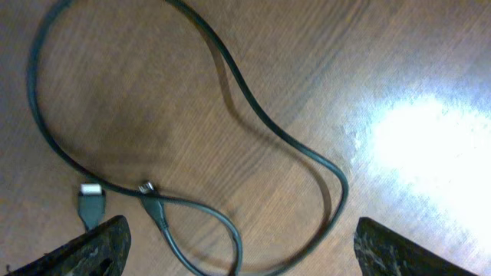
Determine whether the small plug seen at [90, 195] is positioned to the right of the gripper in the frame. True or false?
false
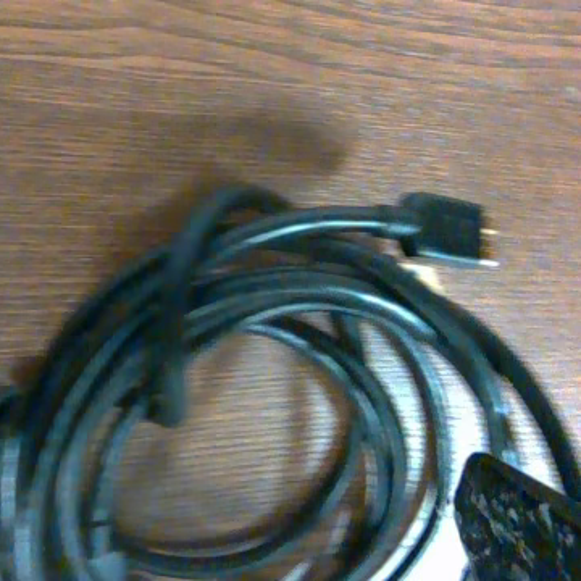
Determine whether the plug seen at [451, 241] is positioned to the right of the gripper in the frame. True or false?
true
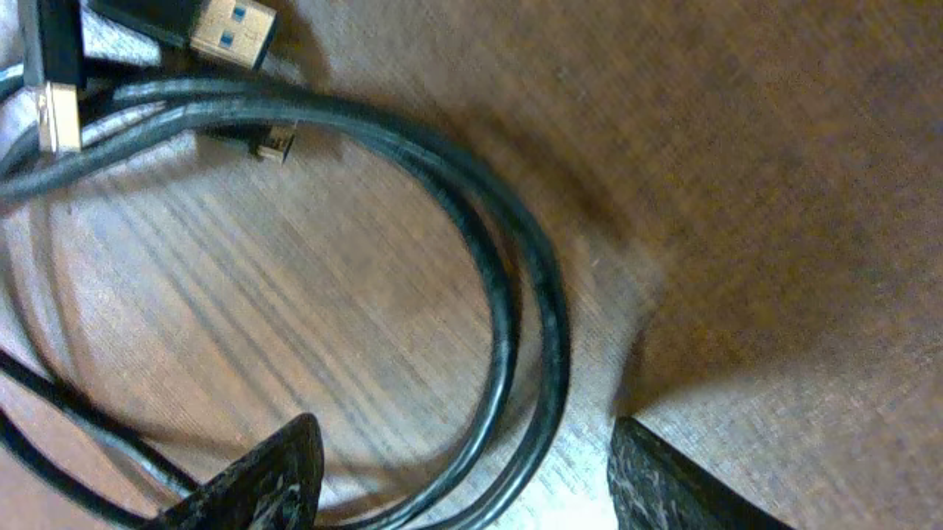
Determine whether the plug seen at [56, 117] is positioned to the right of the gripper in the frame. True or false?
false
